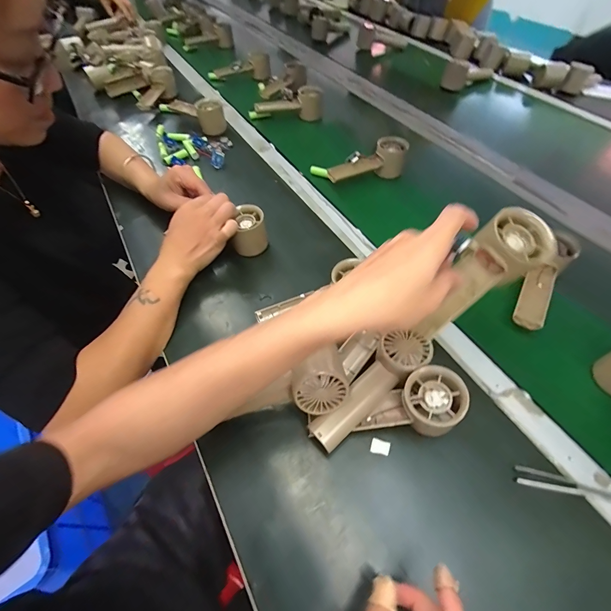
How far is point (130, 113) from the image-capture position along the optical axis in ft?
2.635

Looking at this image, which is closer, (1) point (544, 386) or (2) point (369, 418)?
(2) point (369, 418)

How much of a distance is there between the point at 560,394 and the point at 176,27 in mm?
1636

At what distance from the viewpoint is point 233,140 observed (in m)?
0.695

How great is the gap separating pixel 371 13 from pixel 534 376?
152.6cm

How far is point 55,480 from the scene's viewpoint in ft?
0.740

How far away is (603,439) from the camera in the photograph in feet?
1.288

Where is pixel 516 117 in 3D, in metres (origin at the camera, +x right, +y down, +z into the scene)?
(0.628, -0.559, 0.953)

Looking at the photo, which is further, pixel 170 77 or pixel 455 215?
pixel 170 77

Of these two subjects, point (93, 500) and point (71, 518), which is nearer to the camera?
point (71, 518)

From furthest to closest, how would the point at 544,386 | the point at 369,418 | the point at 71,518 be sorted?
the point at 71,518 > the point at 544,386 > the point at 369,418

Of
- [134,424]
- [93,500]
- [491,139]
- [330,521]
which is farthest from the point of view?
[491,139]

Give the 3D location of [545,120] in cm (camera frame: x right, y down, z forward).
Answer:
(68.0, -52.5, 90.9)

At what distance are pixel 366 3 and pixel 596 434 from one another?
5.310 feet

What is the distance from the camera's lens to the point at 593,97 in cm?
88.4

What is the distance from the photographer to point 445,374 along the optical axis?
0.315 meters

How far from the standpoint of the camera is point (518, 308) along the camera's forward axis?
40.4cm

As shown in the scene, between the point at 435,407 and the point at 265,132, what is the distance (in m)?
0.745

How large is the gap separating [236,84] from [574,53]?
1.193 metres

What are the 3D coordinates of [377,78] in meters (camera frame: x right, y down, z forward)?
(0.320, -1.010, 1.428)

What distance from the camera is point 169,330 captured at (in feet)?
1.319

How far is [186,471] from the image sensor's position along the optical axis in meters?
0.496

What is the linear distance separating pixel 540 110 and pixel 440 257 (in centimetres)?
102.1
